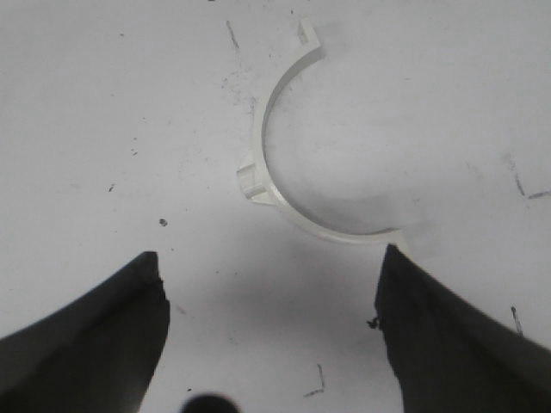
<question>Does pixel [302, 264] appear deeper in the image than pixel [95, 299]? True or false?</question>
<answer>True.</answer>
<question>For this image, determine the depth of pixel [316, 117]. (Unit: cm) A rough figure will do. Leave out the unit.</question>
<answer>25</answer>
<question>Say how far pixel [330, 289] is from pixel [295, 131]. (Unit: cm) A rough figure will do. Leave out the unit.</question>
<answer>10</answer>
